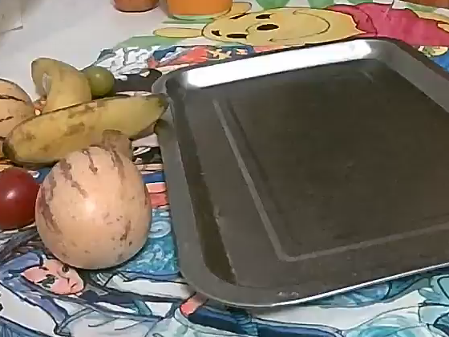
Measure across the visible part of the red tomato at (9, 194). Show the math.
True size ~ 3.2 cm
Endpoints: (5, 229), (14, 167)
Apparent size = sqrt((14 - 5)**2 + (229 - 167)**2) = 63 px
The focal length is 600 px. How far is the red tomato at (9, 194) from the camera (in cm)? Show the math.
Distance = focal length * true size / apparent size = 600 * 3.2 / 63 = 30.5 cm
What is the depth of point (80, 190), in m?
0.237
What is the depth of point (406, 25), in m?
0.614
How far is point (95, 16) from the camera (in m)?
0.706
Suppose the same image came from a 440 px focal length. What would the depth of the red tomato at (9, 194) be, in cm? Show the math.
Distance = focal length * true size / apparent size = 440 * 3.2 / 63 = 22.3 cm
